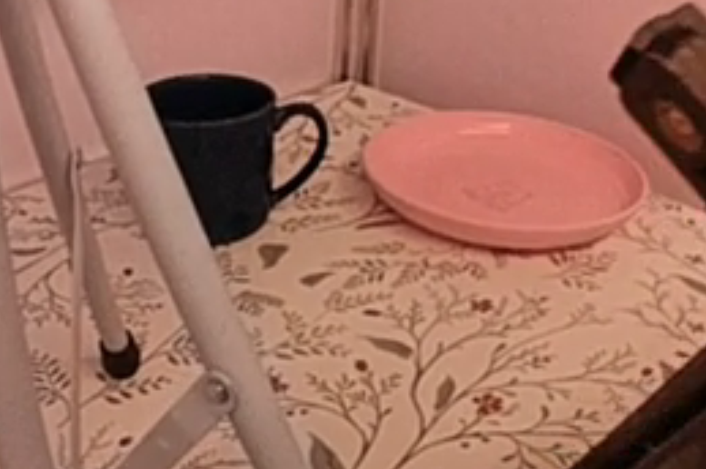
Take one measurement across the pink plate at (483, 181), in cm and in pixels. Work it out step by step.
True size ≈ 19.8 cm
Edge pixels: (362, 168), (644, 194)
Size in pixels = √((644 − 362)² + (194 − 168)²) = 283 px
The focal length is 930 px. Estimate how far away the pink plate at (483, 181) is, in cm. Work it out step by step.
Distance from the camera = focal length × true size ÷ size in pixels = 930 × 19.8 ÷ 283 = 65.1 cm
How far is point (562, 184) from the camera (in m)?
0.664
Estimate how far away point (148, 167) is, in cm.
19.7
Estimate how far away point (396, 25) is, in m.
0.849
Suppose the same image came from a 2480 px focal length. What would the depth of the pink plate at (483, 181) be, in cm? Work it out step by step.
Distance from the camera = focal length × true size ÷ size in pixels = 2480 × 19.8 ÷ 283 = 173.5 cm
